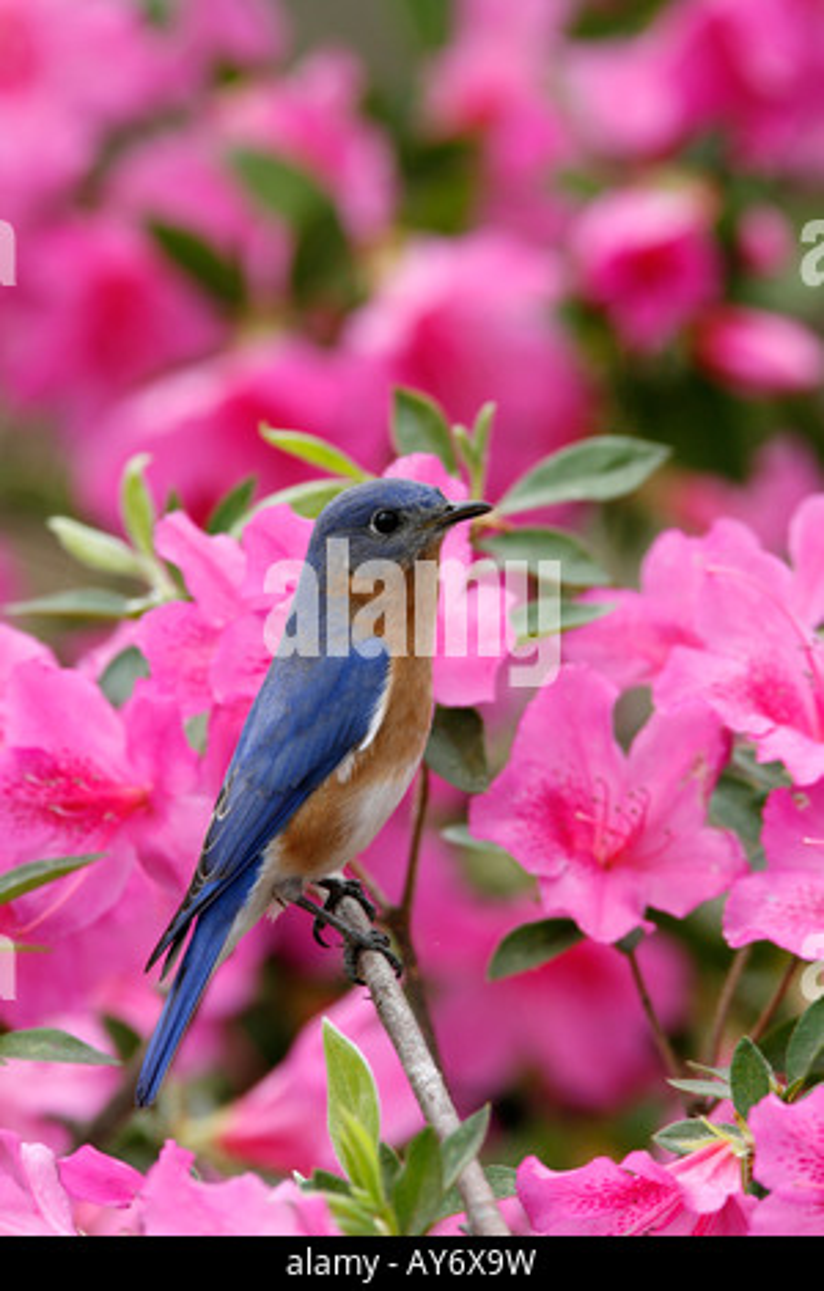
**How far do you reckon the eastern bluebird at x=314, y=740 is from the thin woody branch at x=424, y=1075?**
Around 14.1 cm

**Range to point x=660, y=885?**
Around 70.3 cm

**please estimate depth for the eastern bluebird**
Around 74.8 cm

**depth of the thin woody branch at x=424, y=1075**
Around 62.7 cm

**Distance of point x=333, y=135 from the lens?**
Around 107.6 cm

**Give the 3D distance separating point x=479, y=1009 and point x=149, y=223.**
Around 29.1 cm

**How much distance separates the camera from point x=479, y=1009?**
Around 98.2 cm

**Range to point x=149, y=223?**
Around 103.0 cm

